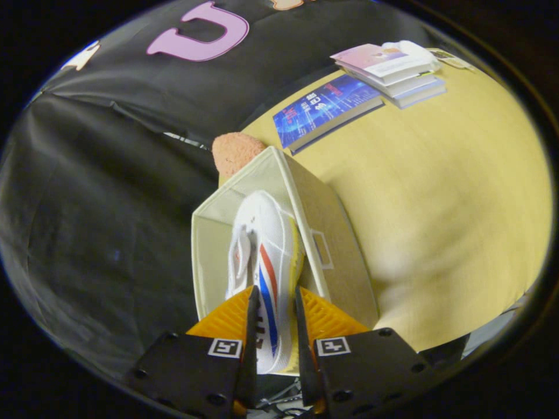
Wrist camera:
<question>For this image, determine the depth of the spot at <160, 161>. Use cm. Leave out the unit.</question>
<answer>58.7</answer>
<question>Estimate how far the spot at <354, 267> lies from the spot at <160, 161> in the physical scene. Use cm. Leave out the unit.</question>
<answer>71.1</answer>
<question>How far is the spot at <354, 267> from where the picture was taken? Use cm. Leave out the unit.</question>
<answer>20.6</answer>
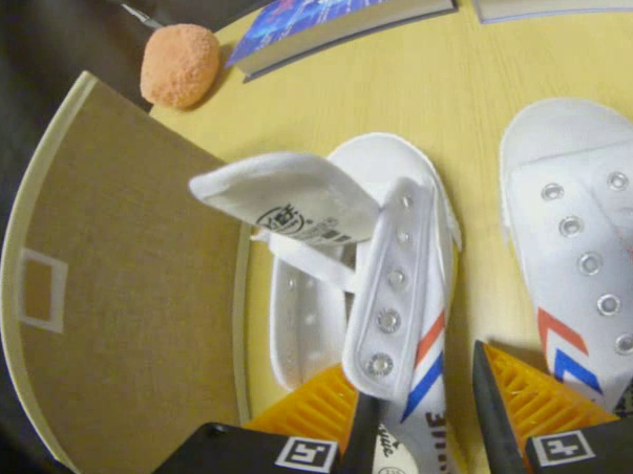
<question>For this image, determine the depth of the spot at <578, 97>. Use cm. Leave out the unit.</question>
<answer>15.0</answer>
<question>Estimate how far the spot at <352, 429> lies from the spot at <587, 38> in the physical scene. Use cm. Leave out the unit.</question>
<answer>30.7</answer>
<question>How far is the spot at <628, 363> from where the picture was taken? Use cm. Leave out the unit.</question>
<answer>7.4</answer>
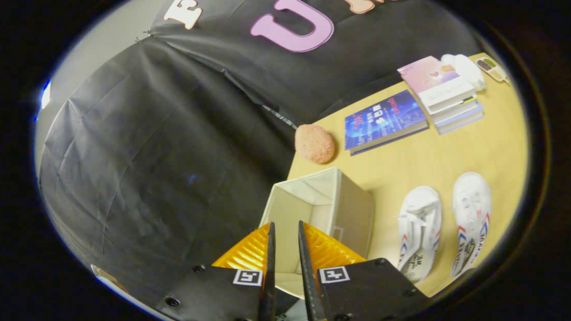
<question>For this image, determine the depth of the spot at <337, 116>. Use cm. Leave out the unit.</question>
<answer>67.1</answer>
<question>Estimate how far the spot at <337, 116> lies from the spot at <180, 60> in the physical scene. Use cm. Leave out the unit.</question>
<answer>88.3</answer>
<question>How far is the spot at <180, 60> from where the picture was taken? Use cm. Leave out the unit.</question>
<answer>61.1</answer>
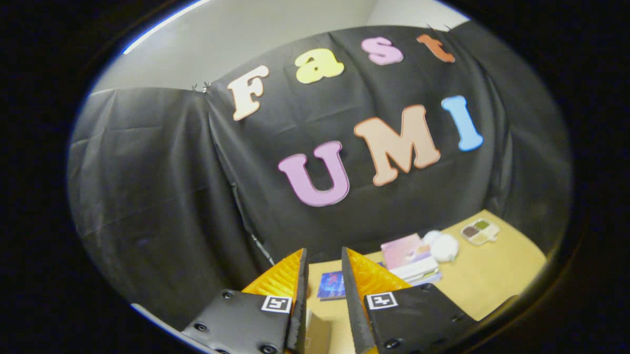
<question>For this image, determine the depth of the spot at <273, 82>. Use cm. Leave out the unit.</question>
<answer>74.2</answer>
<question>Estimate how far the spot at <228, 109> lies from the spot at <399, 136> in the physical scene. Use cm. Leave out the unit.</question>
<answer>91.3</answer>
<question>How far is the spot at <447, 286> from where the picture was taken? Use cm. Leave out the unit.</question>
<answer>30.0</answer>
